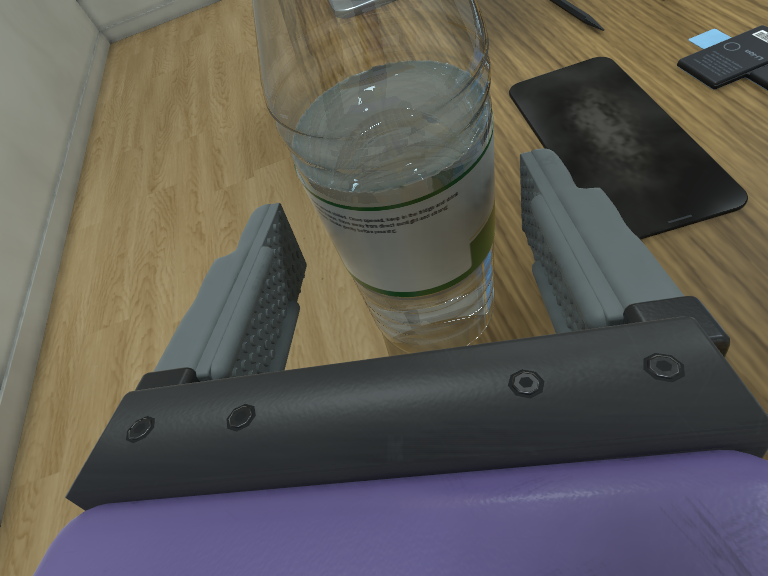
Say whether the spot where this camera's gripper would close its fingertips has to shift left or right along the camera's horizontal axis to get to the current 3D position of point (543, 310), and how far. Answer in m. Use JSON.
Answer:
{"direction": "right", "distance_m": 0.073}

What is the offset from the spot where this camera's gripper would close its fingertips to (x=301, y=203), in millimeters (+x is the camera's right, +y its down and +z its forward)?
(-277, -251, 1265)

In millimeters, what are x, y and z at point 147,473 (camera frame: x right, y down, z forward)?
(-35, 27, 63)

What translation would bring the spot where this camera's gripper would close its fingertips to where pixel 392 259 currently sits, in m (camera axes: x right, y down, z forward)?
(-0.004, 0.016, -0.009)

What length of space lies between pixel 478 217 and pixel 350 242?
43mm

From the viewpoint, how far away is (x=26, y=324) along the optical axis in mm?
1306

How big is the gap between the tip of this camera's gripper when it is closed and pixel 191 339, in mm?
82

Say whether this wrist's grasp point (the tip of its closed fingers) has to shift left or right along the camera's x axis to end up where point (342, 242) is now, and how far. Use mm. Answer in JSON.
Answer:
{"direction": "left", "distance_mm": 21}

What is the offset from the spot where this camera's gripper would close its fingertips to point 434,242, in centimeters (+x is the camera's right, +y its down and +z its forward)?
(0.9, 1.1, -1.4)

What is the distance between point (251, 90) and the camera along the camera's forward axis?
1878mm

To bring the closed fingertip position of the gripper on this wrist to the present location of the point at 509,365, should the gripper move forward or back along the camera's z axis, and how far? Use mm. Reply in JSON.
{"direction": "back", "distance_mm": 88}

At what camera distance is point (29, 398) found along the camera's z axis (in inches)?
48.40

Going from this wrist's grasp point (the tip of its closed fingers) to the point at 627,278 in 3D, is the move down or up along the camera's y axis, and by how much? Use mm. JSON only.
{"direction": "down", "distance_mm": 24}

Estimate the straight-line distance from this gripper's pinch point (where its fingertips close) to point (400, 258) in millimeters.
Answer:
19

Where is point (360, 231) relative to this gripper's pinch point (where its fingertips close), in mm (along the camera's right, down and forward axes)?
(-14, 8, -18)

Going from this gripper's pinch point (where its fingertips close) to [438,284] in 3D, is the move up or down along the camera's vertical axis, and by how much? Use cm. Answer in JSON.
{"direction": "down", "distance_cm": 2.5}

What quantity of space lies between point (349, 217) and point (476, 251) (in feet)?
0.166

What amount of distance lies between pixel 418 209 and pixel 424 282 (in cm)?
3.7

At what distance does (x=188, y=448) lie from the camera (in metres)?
0.065

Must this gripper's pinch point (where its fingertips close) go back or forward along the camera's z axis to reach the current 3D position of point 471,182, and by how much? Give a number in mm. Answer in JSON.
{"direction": "back", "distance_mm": 25}
